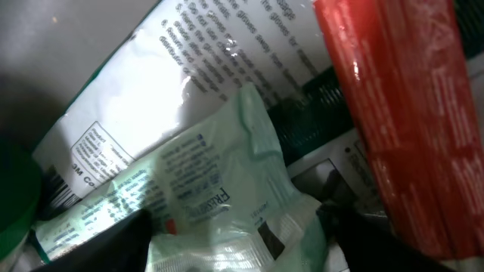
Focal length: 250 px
Q: Give me the in-plane correction for aiming the gripper at the red package at column 401, row 113. I need it in centimetres.
A: Right by 4.2 cm; up by 5.0 cm
Q: distance left right from fingers to the pale green packet at column 219, row 196? I need it in centimetres.
A: Left by 0.7 cm
Q: Looking at the wrist camera feed, what's the up/down separation between the pale green packet at column 219, row 196 and the gripper's pointing line? I need it in centimetres.
A: Up by 2.1 cm
